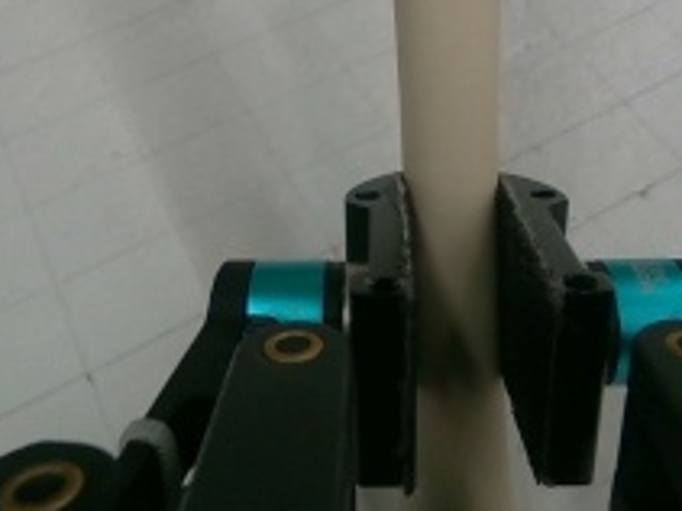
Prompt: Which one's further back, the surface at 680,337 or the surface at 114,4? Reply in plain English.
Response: Probably the surface at 114,4.

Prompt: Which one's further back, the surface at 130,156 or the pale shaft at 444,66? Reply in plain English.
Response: Probably the surface at 130,156.

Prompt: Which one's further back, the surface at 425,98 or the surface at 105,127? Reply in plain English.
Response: Probably the surface at 105,127.

